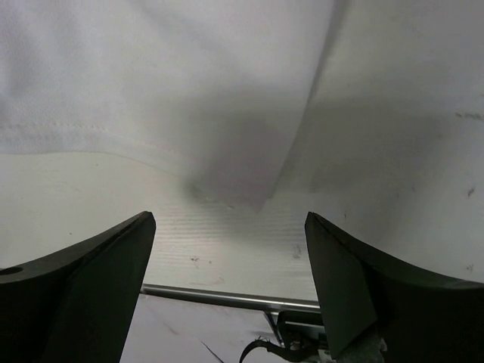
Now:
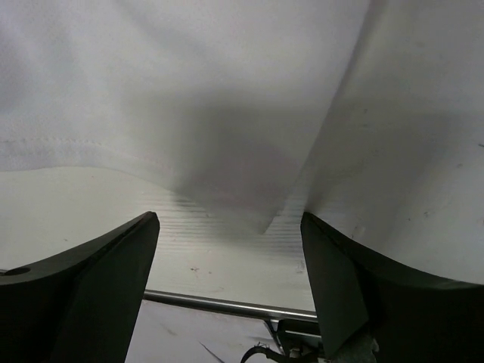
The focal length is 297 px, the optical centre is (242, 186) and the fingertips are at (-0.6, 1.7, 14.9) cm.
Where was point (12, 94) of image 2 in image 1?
[24, 80]
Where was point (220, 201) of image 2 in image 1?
[218, 183]
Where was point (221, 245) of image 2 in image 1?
[221, 232]
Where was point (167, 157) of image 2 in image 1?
[168, 141]
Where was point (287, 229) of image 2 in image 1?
[282, 211]
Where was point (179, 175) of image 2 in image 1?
[181, 158]
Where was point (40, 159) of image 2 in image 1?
[48, 143]
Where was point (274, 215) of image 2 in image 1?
[269, 196]
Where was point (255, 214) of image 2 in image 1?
[251, 193]
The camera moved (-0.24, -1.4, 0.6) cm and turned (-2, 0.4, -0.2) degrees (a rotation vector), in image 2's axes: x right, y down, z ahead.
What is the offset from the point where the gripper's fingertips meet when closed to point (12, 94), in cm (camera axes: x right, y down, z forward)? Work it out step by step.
Match in image 1: (24, 80)
Lens distortion: small
With the camera's turn undone = (24, 80) rotated by (2, -0.4, 0.2) degrees = (18, 67)
Disparity in y = 67 - 94 = -27 px
Pixels from centre = 67 - 186 = -119 px
Depth = (focal length · move down - pixels from centre · move ahead) / disparity = (297 · (-1.4) - (-119) · 0.6) / (-27) = (-415.8 - (-71.4)) / (-27) = -344.4 / (-27) = 12.8 cm
Right of the camera = (x - centre x) · depth / focal length = (12 - 242) · 12.8 / 297 = -9.9 cm
Down from the camera = (y - centre y) · depth / focal length = (94 - 186) · 12.8 / 297 = -4.0 cm
Offset = (right, down, depth) - fingertips = (-9.9, -4.0, 12.8) - (-0.6, 1.7, 14.9) = (-9.3, -5.7, -2.1) cm
Between the fingers? no
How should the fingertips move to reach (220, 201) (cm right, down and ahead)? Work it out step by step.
Match in image 1: (218, 183)
Lens distortion: small
With the camera's turn undone = (218, 183) rotated by (2, -0.4, 0.2) degrees = (216, 173)
Disparity in y = 173 - 201 = -28 px
Pixels from centre = 173 - 186 = -13 px
Depth = (focal length · move down - pixels from centre · move ahead) / disparity = (297 · (-1.4) - (-13) · 0.6) / (-28) = (-415.8 - (-7.8)) / (-28) = -408 / (-28) = 14.6 cm
Right of the camera = (x - centre x) · depth / focal length = (220 - 242) · 14.6 / 297 = -1.1 cm
Down from the camera = (y - centre y) · depth / focal length = (201 - 186) · 14.6 / 297 = 0.7 cm
Offset = (right, down, depth) - fingertips = (-1.1, 0.7, 14.6) - (-0.6, 1.7, 14.9) = (-0.5, -1.0, -0.3) cm
Between the fingers? yes
